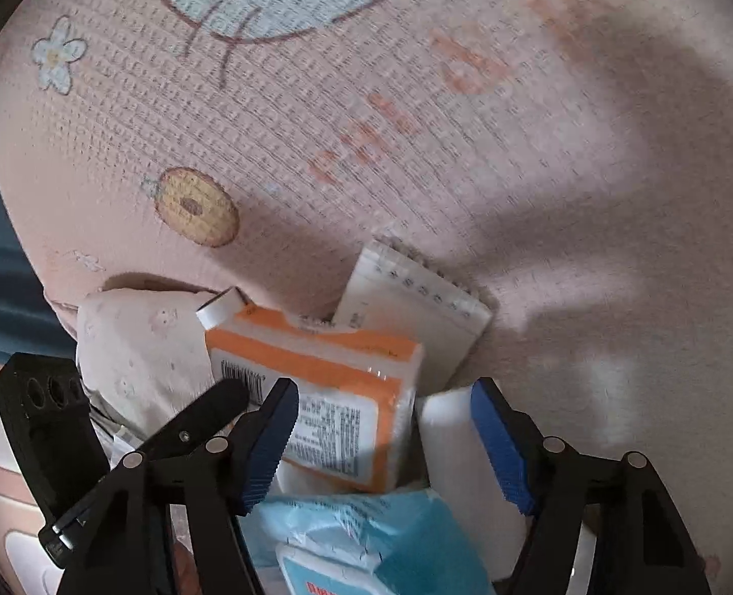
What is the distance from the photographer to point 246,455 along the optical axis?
0.238ft

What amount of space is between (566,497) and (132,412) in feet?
1.161

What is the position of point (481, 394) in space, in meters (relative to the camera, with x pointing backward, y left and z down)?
(-0.101, -0.040, 0.034)

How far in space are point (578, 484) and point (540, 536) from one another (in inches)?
0.79

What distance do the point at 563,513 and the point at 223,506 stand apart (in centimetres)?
7.7

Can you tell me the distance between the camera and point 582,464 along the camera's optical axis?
5.9 cm

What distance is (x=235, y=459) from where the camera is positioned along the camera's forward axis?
2.81 inches

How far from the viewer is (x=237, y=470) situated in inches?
2.68

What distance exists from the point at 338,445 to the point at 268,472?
4.4cm

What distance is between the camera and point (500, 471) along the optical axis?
0.076 meters

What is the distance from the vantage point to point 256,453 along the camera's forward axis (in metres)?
0.076

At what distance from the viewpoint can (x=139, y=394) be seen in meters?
0.240

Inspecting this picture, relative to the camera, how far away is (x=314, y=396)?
0.380 ft

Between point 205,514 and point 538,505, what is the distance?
77 mm

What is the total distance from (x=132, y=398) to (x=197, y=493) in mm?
275

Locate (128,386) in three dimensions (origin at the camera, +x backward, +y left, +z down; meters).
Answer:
(-0.241, 0.244, 0.090)

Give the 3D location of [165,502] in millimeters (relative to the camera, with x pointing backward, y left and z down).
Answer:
(-58, 56, 56)

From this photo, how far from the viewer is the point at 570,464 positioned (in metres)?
0.061
